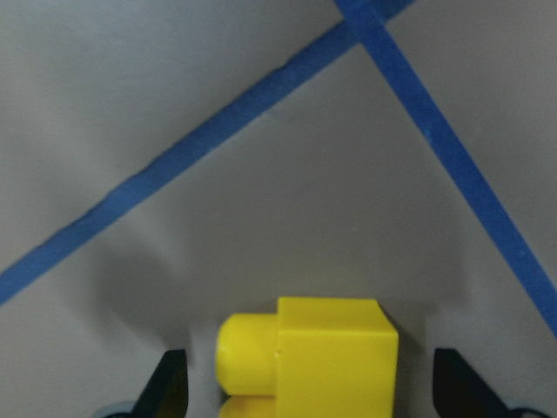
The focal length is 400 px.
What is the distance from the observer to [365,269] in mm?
158

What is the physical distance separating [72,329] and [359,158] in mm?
131

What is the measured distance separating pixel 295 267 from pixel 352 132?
56 millimetres

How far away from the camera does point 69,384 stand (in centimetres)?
16.2

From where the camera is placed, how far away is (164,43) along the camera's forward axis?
147 millimetres

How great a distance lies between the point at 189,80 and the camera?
5.84 inches

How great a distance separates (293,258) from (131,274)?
0.207 ft

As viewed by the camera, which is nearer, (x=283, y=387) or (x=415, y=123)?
(x=283, y=387)

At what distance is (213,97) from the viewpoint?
0.15m

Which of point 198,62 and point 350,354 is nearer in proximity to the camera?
point 350,354

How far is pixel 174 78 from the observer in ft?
0.49

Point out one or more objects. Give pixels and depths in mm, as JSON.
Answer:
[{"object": "yellow brick", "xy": [317, 356], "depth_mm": 127}]

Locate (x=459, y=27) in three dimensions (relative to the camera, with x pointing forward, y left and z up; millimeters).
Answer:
(147, -65, 67)

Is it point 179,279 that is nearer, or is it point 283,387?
point 283,387

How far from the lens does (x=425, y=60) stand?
0.15 metres

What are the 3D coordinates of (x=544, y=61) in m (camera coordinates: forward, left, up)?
(0.149, -0.098, 0.055)

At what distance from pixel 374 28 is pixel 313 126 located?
0.04 meters

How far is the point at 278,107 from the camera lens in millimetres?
150
